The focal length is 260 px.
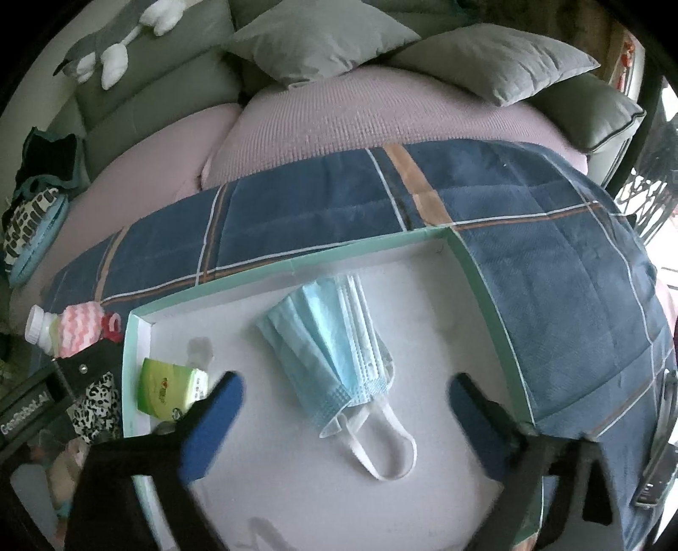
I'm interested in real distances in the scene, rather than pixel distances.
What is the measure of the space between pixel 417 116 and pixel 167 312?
41.9cm

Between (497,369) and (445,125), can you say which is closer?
(497,369)

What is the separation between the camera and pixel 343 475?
0.137 meters

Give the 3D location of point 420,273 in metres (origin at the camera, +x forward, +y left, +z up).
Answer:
(0.188, -0.057, 0.019)

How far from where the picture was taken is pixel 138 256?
25.4 cm

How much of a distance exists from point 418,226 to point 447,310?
3.22 inches

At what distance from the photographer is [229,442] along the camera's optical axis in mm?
152

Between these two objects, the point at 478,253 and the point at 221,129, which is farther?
the point at 221,129

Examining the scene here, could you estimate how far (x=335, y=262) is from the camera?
185mm

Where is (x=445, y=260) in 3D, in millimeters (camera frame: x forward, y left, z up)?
(186, -78, 29)

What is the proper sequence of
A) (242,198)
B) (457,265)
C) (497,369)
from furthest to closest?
(242,198) → (457,265) → (497,369)

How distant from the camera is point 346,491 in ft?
0.432

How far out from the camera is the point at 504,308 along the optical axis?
0.166 m

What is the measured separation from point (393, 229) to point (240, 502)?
0.813ft

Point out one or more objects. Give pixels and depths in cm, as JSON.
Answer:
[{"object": "shallow white tray", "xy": [483, 280], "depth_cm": 15.3}, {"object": "blue plaid blanket", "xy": [551, 263], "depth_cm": 17.2}, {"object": "green tissue pack", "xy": [168, 390], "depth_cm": 14.9}, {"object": "pale blue face mask", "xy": [331, 339], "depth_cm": 15.3}]

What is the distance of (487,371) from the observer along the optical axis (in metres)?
0.148

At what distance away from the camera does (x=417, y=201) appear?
226mm

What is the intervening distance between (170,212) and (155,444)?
0.337 meters
